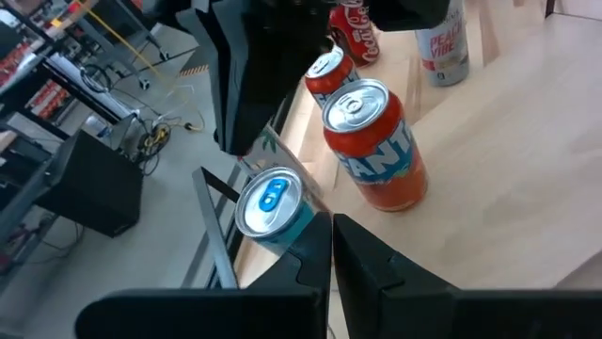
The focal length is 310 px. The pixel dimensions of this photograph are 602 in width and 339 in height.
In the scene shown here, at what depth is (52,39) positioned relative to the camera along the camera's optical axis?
2596mm

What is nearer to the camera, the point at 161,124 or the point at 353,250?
the point at 353,250

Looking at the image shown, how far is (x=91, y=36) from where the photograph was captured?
3406 mm

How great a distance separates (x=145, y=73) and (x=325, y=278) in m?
4.507

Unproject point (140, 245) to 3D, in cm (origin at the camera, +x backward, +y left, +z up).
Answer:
(-202.0, 108.8, -48.6)

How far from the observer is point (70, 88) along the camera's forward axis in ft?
9.135

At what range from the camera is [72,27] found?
11.206 feet

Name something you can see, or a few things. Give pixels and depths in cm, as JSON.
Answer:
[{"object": "orange can", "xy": [377, 141], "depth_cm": 22.0}, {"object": "blue can", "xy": [270, 203], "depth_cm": 19.3}]

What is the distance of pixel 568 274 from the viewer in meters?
0.211

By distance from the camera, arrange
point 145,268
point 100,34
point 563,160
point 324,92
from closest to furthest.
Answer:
point 563,160 → point 324,92 → point 145,268 → point 100,34

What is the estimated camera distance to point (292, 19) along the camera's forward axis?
0.139 metres

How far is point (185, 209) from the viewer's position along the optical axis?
78.66 inches

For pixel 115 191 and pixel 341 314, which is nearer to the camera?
pixel 341 314

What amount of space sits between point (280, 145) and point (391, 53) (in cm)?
29.7

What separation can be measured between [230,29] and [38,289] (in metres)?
3.113

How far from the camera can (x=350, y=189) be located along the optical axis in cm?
34.3

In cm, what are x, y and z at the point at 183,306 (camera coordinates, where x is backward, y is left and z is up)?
(-3.4, 1.4, -1.5)

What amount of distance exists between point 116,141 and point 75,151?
38.38 inches
